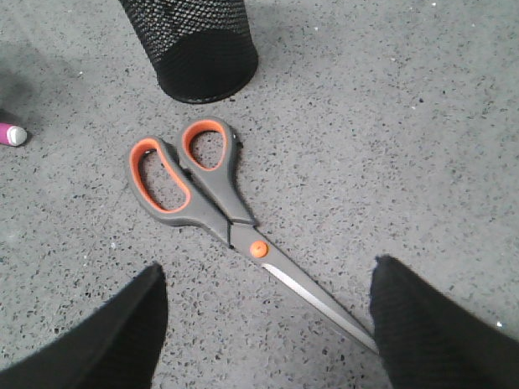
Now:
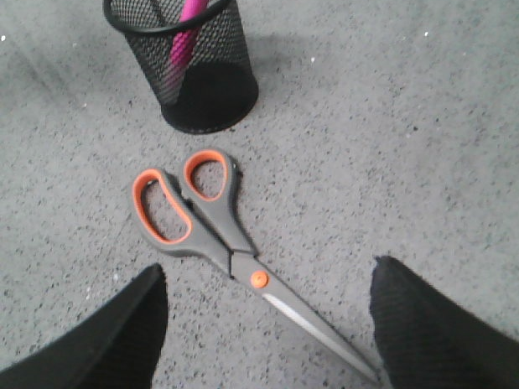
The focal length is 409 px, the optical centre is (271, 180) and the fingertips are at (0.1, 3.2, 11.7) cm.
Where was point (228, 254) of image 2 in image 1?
[227, 224]
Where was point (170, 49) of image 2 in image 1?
[167, 12]
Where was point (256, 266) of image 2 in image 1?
[255, 236]
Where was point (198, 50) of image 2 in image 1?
[195, 15]
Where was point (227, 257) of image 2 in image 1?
[227, 227]
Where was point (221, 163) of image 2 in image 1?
[221, 134]
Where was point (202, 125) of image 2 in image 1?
[200, 94]
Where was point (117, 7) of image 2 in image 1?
out of view
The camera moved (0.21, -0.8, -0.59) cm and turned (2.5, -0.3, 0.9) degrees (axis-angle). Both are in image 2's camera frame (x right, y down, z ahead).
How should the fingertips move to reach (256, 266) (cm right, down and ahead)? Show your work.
Match in image 1: (255, 236)
Lens distortion: small
Corrected for the turn = (255, 236) rotated by (-2.5, 0.3, -0.9) degrees = (258, 255)
Shift in y = 255 - 266 = -11 px
Pixels from centre = 255 - 180 = 75 px
Depth = (focal length × move down - pixels from centre × move ahead) / shift = (409 × (-0.8) - 75 × (-0.59)) / (-11) = (-327.2 - (-44.25)) / (-11) = -282.95 / (-11) = 25.7 cm
Right of the camera = (x - centre x) × depth / focal length = (256 - 271) × 25.7 / 409 = -0.9 cm
Down from the camera = (y - centre y) × depth / focal length = (266 - 180) × 25.7 / 409 = 5.4 cm
From the fingertips = (right, down, depth) - fingertips = (-0.9, 5.4, 25.7) - (0.1, 3.2, 11.7) = (-1.0, 2.2, 14.0) cm
Between the fingers? no
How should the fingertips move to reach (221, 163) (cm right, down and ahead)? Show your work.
Match in image 1: (221, 134)
Lens distortion: small, but the point shifts too little to triangulate reliably
Estimated depth ≈ 30.5 cm
Right of the camera = (x - centre x) × depth / focal length = (221 - 271) × 30.5 / 409 = -3.7 cm
Down from the camera = (y - centre y) × depth / focal length = (163 - 180) × 30.5 / 409 = -1.3 cm
From the fingertips = (right, down, depth) - fingertips = (-3.7, -1.3, 30.5) - (0.1, 3.2, 11.7) = (-3.8, -4.5, 18.8) cm
Between the fingers? no
